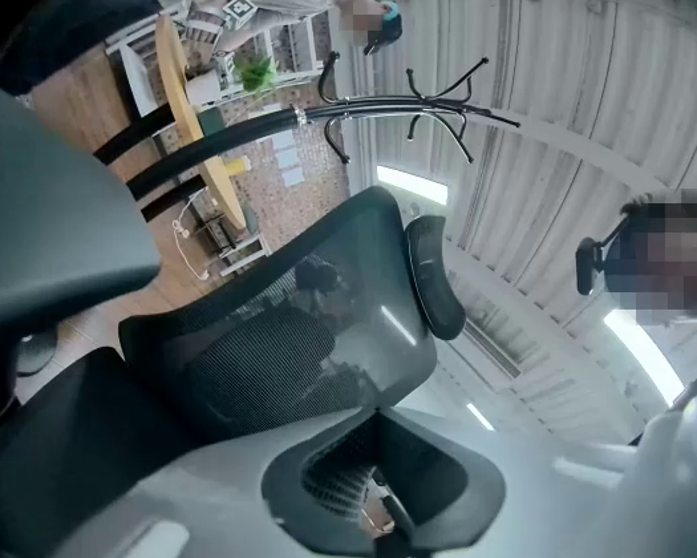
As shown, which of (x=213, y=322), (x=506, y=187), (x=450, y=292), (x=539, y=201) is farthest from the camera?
(x=506, y=187)

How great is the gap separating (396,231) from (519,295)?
2112mm

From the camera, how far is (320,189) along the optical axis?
2.780 meters

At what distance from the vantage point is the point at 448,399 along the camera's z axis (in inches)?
117.10

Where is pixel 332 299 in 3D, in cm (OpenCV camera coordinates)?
(-2.6, 3.3, 31.8)

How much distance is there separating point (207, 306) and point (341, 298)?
19.4 cm

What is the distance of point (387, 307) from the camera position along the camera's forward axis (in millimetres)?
393

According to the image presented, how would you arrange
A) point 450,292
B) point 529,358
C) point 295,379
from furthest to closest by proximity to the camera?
1. point 529,358
2. point 450,292
3. point 295,379

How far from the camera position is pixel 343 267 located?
0.328 m

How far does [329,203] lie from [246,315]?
296.8cm

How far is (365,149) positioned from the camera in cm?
243.9

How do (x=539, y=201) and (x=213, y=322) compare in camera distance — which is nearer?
(x=213, y=322)

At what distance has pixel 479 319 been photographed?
2.333 metres

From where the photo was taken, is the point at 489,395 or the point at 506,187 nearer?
the point at 506,187

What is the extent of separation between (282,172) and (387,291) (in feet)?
8.636

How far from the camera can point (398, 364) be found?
0.414 metres

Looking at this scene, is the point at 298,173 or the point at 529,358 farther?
the point at 298,173

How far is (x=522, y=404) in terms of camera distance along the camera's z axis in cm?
193.1

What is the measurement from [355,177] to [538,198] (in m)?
2.298

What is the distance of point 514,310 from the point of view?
1641 millimetres

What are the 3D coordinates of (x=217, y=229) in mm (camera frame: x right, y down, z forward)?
(-1627, -640, 2291)

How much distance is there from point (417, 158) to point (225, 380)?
251.8cm

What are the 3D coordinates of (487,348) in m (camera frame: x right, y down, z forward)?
(1.738, 0.848, 2.055)
